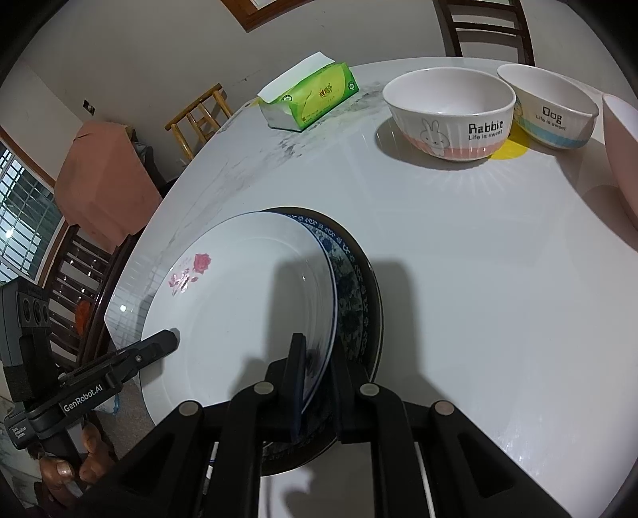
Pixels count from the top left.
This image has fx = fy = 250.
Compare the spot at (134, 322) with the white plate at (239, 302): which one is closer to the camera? The white plate at (239, 302) is nearer the lens.
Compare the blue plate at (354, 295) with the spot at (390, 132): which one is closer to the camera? The blue plate at (354, 295) is nearer the lens.
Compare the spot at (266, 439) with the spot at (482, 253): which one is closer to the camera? The spot at (266, 439) is nearer the lens.
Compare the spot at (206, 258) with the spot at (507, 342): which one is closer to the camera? The spot at (507, 342) is nearer the lens.
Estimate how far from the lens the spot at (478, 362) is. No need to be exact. It's about 106 millimetres away.
